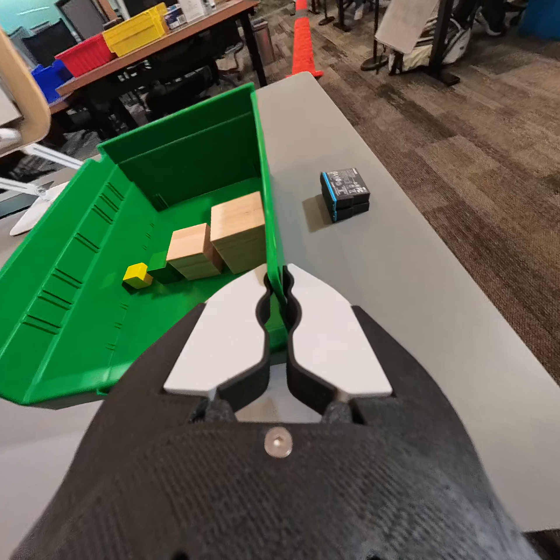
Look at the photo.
When the orange cone at pixel x=303, y=39 and pixel x=496, y=218 are compared by distance to the camera, the closer is pixel x=496, y=218.
Seen from the camera, the green plastic bin at pixel x=75, y=272 lies at a depth of 8.6 inches.
Given the grey table at pixel x=394, y=272 and the small green cube at pixel x=159, y=263, the farther one from the lens is the small green cube.
Along the camera's viewing axis, the small yellow cube at pixel x=136, y=274 is 10.0 inches out.
From the camera's viewpoint, the farther of pixel x=61, y=199 and pixel x=428, y=260 is pixel x=61, y=199.
The orange cone at pixel x=303, y=39 and pixel x=496, y=218 are 97.7 inches apart.
Out of pixel x=362, y=167 and pixel x=511, y=447, the one further from the camera is pixel x=362, y=167.
